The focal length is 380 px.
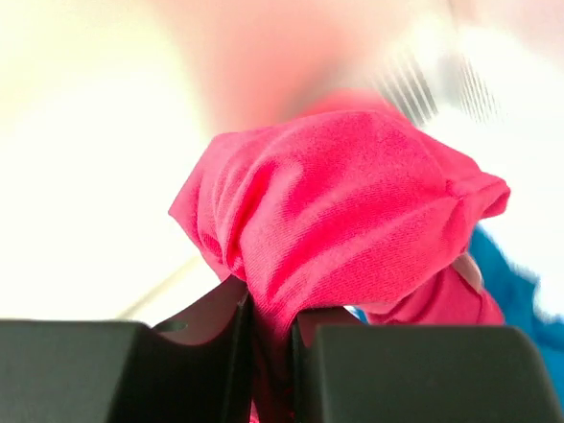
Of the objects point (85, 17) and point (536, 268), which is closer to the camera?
point (85, 17)

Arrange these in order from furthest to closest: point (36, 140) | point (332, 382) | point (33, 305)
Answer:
point (33, 305), point (36, 140), point (332, 382)

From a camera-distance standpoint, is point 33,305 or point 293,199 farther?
point 33,305

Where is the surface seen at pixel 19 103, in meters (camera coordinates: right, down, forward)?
(-0.198, -0.082, 0.287)

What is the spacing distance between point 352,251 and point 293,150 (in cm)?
3.2

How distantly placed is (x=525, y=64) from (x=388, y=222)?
351 millimetres

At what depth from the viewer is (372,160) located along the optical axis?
0.335ft

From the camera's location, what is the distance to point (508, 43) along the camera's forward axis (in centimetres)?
34.8

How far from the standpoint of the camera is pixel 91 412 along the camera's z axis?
1.14 inches

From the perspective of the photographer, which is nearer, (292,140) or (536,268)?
(292,140)

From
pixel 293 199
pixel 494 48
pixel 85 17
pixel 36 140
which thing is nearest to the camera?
pixel 293 199

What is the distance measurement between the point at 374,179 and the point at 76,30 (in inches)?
10.33

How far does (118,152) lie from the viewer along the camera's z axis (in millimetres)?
359

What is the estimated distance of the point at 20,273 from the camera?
1.456ft

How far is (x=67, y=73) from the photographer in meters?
0.285

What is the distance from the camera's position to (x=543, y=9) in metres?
0.299

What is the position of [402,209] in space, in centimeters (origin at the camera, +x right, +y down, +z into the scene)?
(3.2, -0.1, 9.9)

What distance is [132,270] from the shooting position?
1.752 feet

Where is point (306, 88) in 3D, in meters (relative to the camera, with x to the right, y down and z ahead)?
(0.026, -0.130, 0.398)

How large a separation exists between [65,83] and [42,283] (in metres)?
0.298

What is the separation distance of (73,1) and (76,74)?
0.177 ft

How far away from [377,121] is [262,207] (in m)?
0.041

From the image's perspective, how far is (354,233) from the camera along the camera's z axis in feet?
0.317
